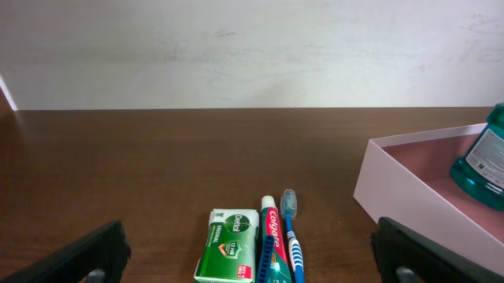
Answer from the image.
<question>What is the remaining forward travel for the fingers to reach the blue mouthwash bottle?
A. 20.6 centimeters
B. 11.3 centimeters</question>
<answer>A.</answer>
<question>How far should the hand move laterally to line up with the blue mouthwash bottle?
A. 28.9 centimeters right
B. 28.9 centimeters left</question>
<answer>A.</answer>
